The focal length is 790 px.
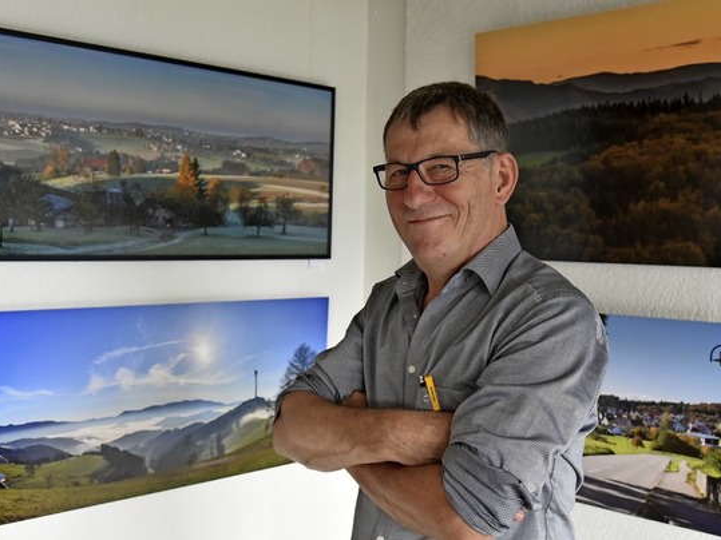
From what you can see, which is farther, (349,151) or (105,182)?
(349,151)

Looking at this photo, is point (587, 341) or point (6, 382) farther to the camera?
point (6, 382)

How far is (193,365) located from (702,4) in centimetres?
176

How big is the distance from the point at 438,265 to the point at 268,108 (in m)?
1.40

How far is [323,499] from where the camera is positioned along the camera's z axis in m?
2.88

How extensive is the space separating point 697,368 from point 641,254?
0.34 meters

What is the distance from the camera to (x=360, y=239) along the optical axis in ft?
9.81

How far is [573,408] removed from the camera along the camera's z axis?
1170 millimetres

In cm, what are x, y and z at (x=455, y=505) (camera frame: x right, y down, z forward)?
(14, 35, 116)

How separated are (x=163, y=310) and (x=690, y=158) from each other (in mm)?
1538

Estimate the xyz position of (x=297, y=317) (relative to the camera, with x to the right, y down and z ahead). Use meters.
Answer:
(-0.22, 0.16, 2.72)

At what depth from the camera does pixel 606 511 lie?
7.29 feet

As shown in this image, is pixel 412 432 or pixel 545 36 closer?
pixel 412 432

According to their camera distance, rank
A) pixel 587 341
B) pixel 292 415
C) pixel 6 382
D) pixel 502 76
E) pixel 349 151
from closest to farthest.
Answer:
pixel 587 341 → pixel 292 415 → pixel 6 382 → pixel 502 76 → pixel 349 151

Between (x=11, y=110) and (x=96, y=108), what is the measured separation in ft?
0.78

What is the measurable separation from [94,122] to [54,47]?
0.72 feet

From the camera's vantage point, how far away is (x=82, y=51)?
216 cm

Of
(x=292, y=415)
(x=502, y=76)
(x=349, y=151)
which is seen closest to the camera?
(x=292, y=415)

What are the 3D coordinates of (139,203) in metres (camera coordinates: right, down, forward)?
(-0.65, -0.19, 2.31)

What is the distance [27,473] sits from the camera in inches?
82.3

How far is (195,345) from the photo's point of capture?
2443mm

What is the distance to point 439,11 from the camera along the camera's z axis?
8.96 ft

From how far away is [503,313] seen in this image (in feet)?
4.20
